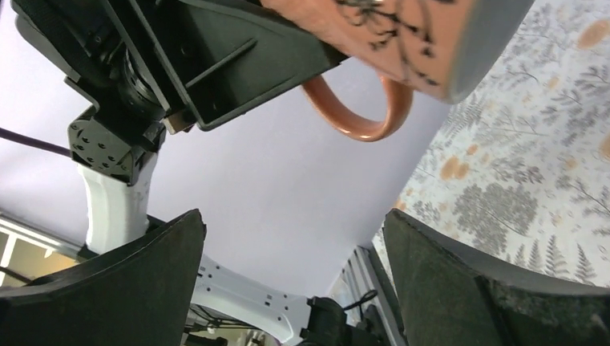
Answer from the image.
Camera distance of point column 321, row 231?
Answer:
32.9 inches.
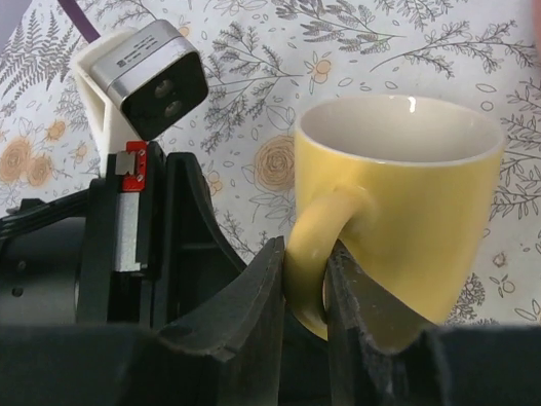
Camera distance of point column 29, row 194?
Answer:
16.0 inches.
